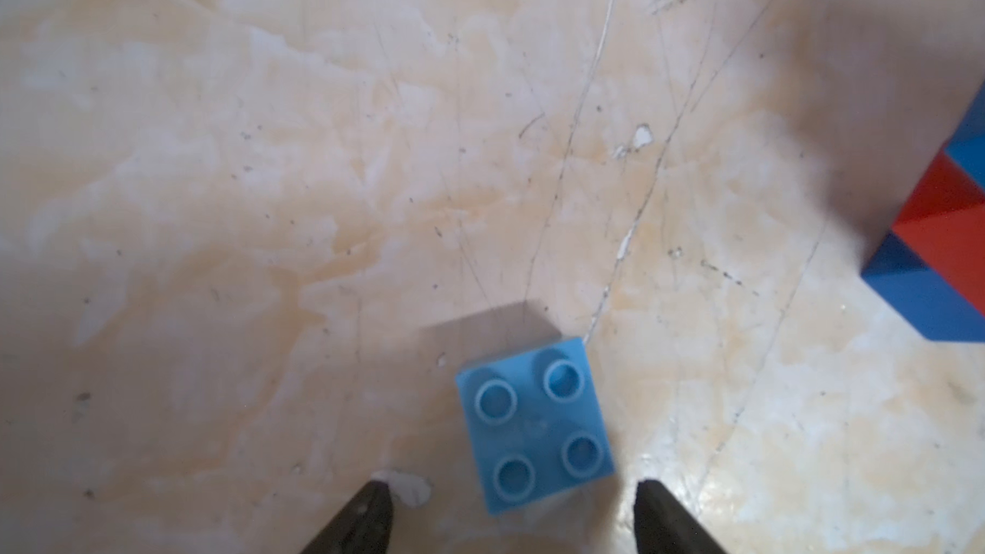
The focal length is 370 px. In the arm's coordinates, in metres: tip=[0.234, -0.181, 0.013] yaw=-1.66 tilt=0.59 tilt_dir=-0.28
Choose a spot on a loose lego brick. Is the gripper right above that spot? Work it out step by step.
Loose lego brick: at (534, 427)
Spot straight below the gripper: (511, 500)
Offset right in the image ~ 0.004 m
Offset up in the image ~ 0.020 m
Image right, in the arm's axes = (cos(yaw), sin(yaw)) = (cos(-1.66), sin(-1.66)) = (-0.089, -0.996)
Image up, in the arm's axes = (-sin(yaw), cos(yaw)) = (0.996, -0.089)
Move = offset right * image right + offset up * image up = 0.004 * (-0.089, -0.996) + 0.020 * (0.996, -0.089) = (0.020, -0.006) m
New position = tip + move = (0.234, -0.181) + (0.020, -0.006) = (0.254, -0.187) m
Distance to move = sqrt(0.020**2 + (-0.006)**2) = 0.021 m
Lined up (within 0.02 m)? 0.021 >= 0.02, so no
